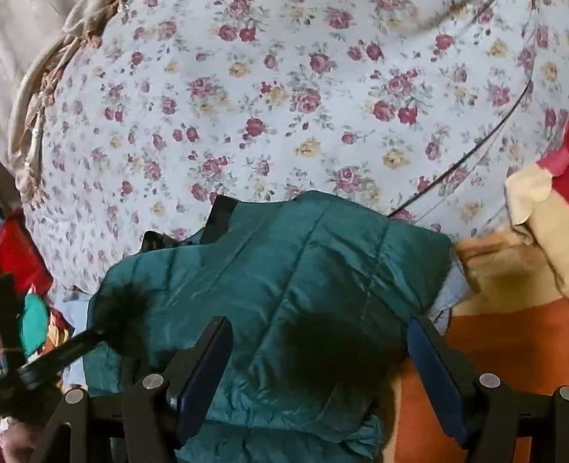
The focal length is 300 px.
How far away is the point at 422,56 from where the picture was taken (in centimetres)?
27.1

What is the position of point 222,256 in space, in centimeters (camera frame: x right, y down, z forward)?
(-5.8, 2.3, 27.3)

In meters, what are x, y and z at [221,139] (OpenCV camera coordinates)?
(-0.084, -0.120, 0.369)

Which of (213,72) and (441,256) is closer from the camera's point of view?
(441,256)

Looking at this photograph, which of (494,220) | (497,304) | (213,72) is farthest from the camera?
(213,72)

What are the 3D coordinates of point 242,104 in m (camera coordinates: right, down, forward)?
(-0.056, -0.161, 0.349)

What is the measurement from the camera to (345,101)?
1.021 feet

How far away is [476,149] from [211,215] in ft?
1.003

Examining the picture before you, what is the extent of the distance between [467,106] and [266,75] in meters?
0.236

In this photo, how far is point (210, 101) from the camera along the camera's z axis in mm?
355

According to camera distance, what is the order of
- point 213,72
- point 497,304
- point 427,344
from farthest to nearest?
point 213,72, point 497,304, point 427,344

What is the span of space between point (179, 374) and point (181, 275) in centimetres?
23.0

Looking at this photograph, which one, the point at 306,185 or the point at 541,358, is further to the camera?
the point at 306,185

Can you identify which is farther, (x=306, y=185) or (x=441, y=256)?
(x=306, y=185)

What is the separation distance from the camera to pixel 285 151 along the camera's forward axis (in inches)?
13.49

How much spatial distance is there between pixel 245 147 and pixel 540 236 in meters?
0.345

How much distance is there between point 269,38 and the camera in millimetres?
307

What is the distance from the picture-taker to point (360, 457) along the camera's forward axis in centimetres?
15.3

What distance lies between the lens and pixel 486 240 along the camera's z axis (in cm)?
25.8

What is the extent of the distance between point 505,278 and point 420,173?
13.8 cm

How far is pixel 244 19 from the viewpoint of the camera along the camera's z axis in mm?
299

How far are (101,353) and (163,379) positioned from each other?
0.388m

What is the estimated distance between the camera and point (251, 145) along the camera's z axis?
1.180ft
